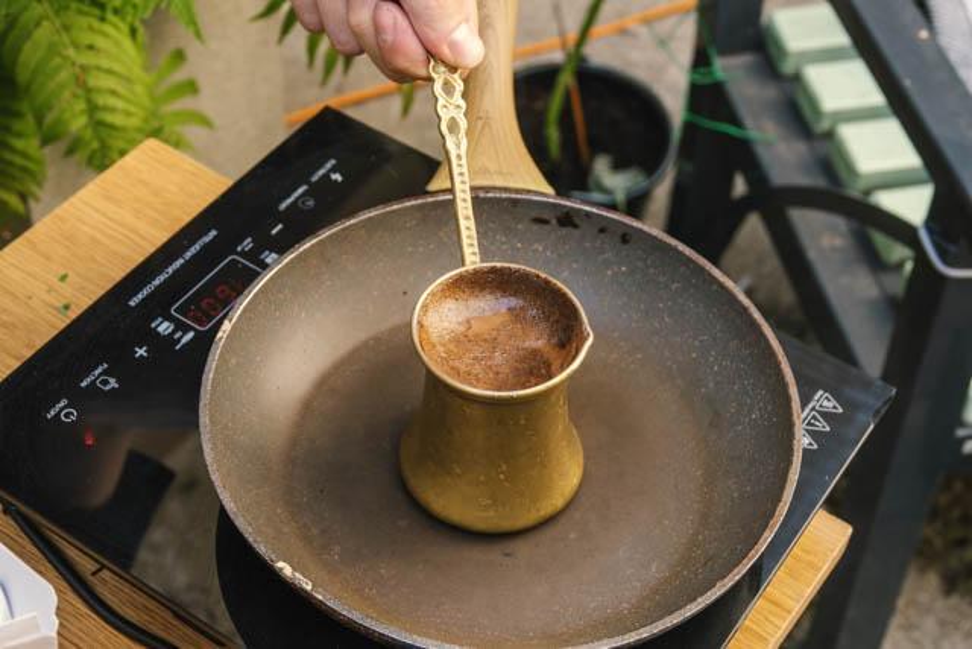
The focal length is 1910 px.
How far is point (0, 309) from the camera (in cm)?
98.6
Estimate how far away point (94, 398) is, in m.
0.926
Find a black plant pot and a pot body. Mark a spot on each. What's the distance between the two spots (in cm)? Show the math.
Black plant pot: pixel (608, 131), depth ≈ 148.2 cm
Pot body: pixel (491, 456), depth ≈ 83.2 cm
Gap in the image plane ≈ 22.7 cm
Depth gap = 148.2 - 83.2 = 65.0 cm
Total distance = √(gap in the image plane² + depth gap²) = √(22.7² + 65.0²) = 68.8 cm
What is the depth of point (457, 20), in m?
0.882
